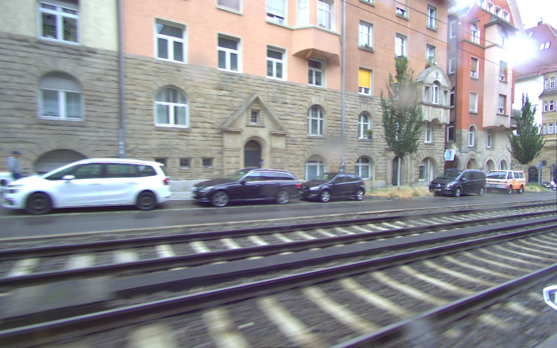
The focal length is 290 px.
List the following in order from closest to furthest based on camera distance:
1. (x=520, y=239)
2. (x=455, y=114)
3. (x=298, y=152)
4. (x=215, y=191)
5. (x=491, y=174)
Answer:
1. (x=520, y=239)
2. (x=215, y=191)
3. (x=298, y=152)
4. (x=491, y=174)
5. (x=455, y=114)

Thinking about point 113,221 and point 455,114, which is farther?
point 455,114

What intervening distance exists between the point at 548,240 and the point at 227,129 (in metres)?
13.7

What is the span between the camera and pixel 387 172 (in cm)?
2297

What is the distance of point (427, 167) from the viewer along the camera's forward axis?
2720cm

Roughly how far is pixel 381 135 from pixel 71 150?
17.3m

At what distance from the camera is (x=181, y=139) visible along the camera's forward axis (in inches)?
585

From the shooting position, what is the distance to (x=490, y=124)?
30476mm

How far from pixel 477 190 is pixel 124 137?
23.8m

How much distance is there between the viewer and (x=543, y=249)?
20.2ft

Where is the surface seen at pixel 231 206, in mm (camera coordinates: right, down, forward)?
(-1840, 1117, 10803)

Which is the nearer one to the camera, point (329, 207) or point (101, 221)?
point (101, 221)

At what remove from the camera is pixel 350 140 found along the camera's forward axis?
21.1 metres

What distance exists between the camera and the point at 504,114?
31274mm

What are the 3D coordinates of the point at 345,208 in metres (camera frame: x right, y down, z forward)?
(2.49, 1.21, 11.02)

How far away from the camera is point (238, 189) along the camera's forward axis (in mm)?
11554

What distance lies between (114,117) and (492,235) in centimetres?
1492

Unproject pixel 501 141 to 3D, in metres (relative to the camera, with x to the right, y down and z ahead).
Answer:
(25.84, -3.84, 33.42)

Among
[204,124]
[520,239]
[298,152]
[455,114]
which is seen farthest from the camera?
[455,114]

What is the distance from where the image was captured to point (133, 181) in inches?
375

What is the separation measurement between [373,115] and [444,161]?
13.1 meters

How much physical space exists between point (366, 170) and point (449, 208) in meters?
11.1

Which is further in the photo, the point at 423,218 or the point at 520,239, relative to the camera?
the point at 423,218
